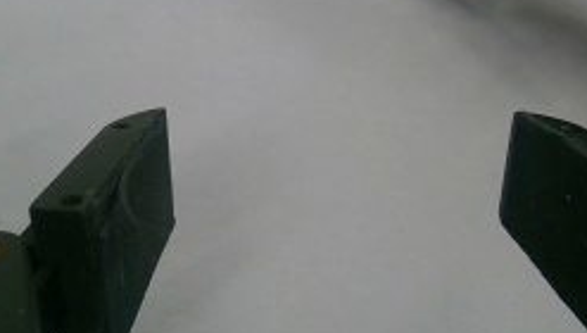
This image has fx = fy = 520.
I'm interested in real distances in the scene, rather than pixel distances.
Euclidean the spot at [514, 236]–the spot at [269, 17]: 157 millimeters
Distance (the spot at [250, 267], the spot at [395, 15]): 170 millimeters
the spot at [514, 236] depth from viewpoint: 107 millimeters
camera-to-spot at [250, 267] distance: 166 millimeters
